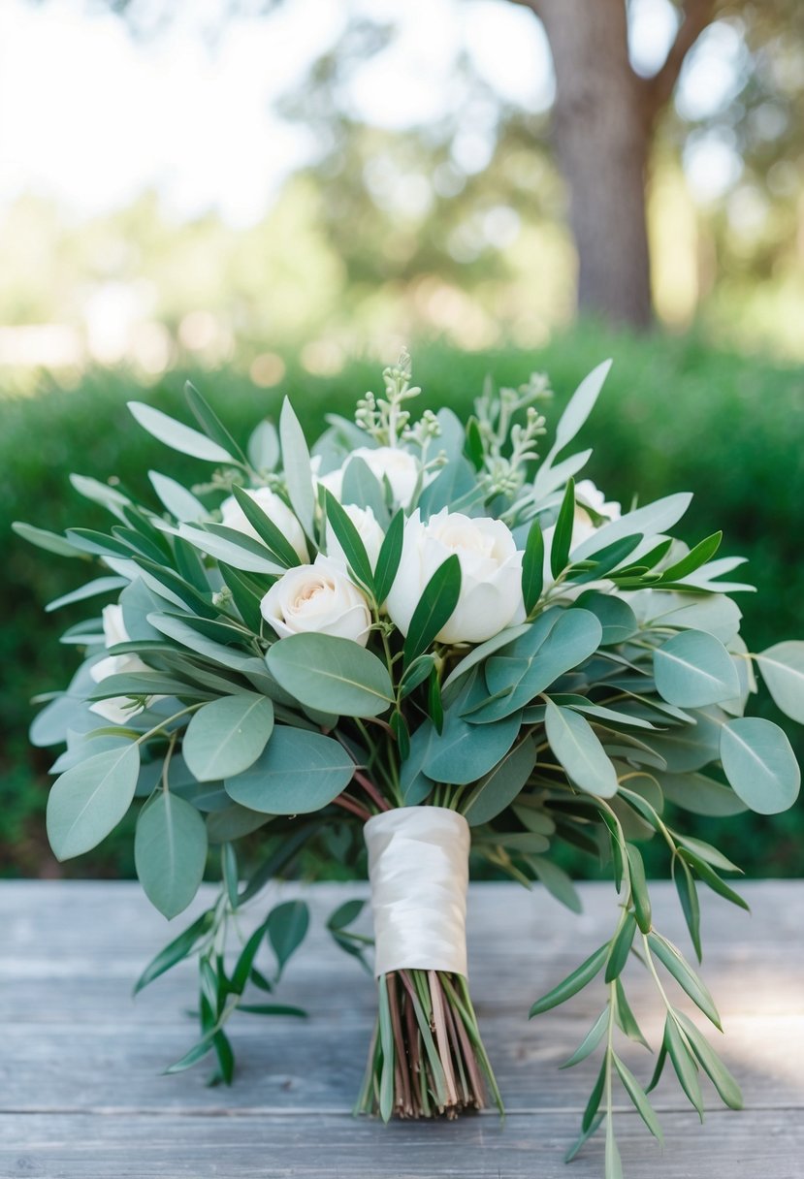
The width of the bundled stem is 70 mm.
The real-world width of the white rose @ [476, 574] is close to 77 mm.
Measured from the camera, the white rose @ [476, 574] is 758 mm away.
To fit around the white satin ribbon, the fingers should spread 57 mm.
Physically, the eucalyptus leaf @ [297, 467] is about 86 mm in length.
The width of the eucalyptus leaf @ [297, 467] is 16 mm.
